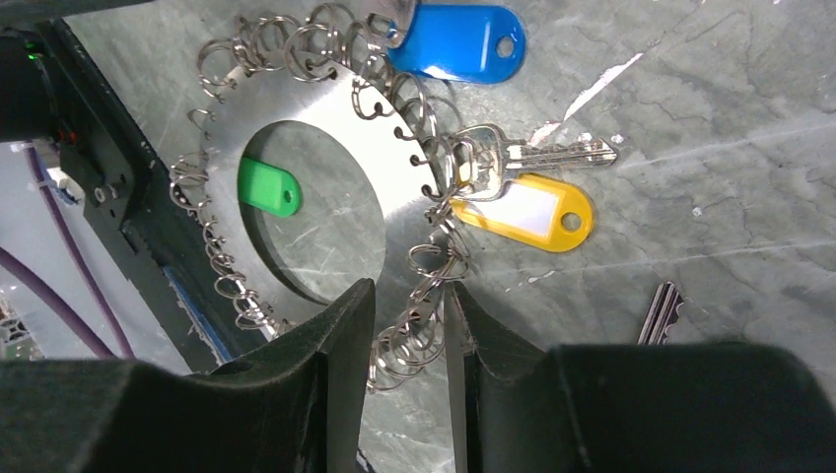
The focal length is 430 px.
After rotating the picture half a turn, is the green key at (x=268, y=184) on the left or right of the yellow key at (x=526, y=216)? Right.
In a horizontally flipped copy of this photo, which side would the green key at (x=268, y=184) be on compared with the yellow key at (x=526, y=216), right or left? Right.
